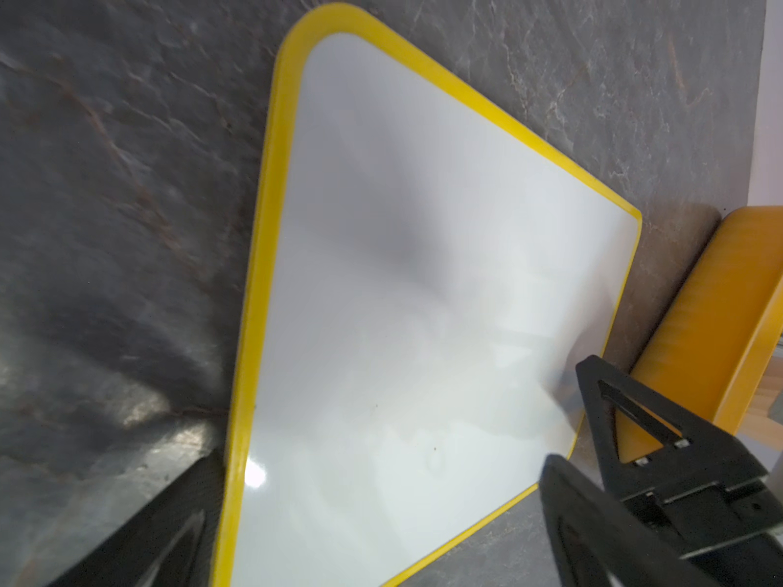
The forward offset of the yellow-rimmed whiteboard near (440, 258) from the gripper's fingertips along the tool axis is 6.6 cm.
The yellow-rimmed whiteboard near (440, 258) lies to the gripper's right.
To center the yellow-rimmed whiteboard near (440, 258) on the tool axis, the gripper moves 2.7 cm right and 3.7 cm up.
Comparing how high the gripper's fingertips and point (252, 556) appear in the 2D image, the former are higher.
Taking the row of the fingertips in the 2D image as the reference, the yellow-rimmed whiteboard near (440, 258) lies above it.
